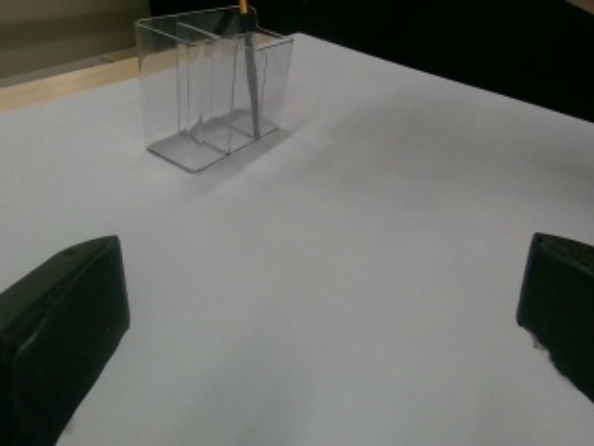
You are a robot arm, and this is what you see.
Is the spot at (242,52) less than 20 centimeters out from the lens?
no
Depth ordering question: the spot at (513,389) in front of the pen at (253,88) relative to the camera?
yes
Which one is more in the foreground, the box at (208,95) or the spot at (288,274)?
The spot at (288,274) is in front.
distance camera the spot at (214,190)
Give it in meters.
0.307 meters or so.
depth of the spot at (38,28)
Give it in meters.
1.318 meters from the camera.
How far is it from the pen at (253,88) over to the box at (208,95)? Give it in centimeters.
Looks like 5.5 centimeters.
